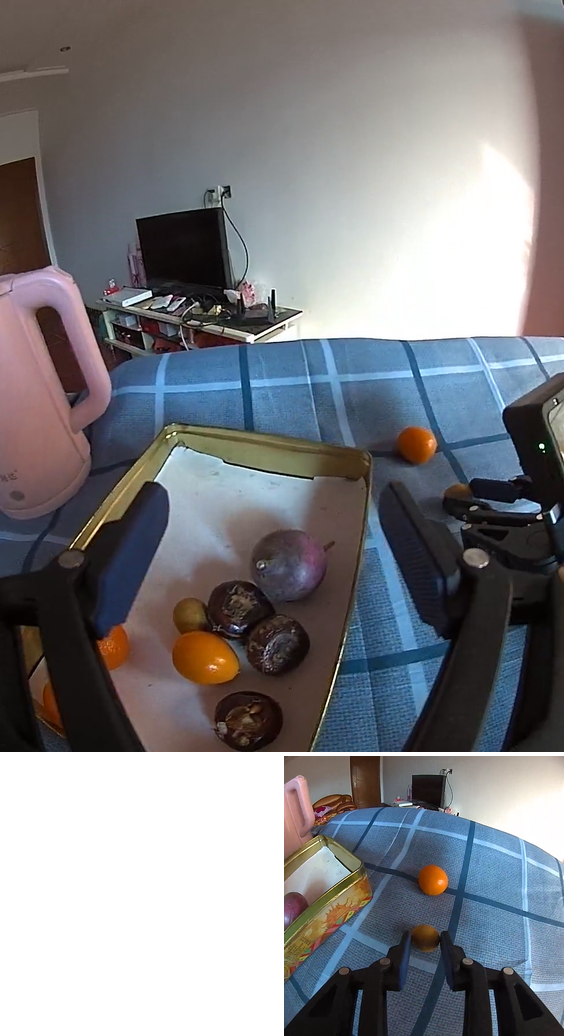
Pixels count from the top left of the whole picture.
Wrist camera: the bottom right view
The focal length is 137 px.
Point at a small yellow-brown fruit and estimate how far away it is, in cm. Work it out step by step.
Location: (426, 937)
Opposite edges: (424, 924), (426, 952)
Span in the image = sqrt((426 - 424)^2 + (952 - 924)^2) = 28 px
Physical span ≈ 2.6 cm
Depth = focal length * physical span / span in the image = 137 * 2.6 / 28 = 12.7 cm
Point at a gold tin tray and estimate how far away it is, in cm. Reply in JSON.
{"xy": [311, 918], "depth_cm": 9.7}
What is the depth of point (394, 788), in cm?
234.9
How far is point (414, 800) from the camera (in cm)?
168.0
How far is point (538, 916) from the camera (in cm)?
15.2
